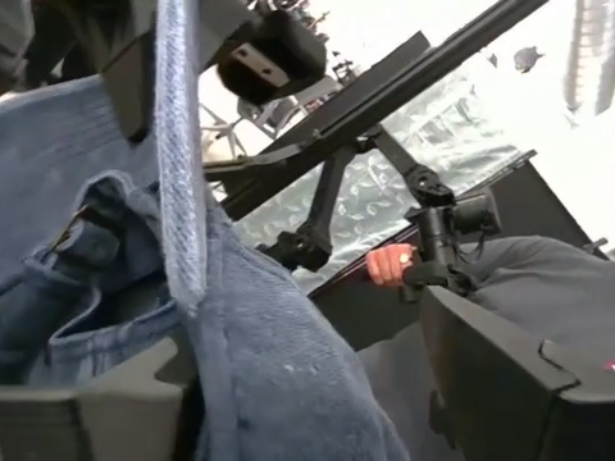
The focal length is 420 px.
[request] The spot at pixel [409, 135] or the spot at pixel [13, 105], farther from camera?
[reply] the spot at pixel [409, 135]
[request] The spot at pixel [455, 124] vs the spot at pixel [183, 191]: is the first one nearer the camera?
[reply] nope
[request] what is distance of the spot at pixel [456, 109] to the camera
(Unit: metres)
[reply] 2.32m
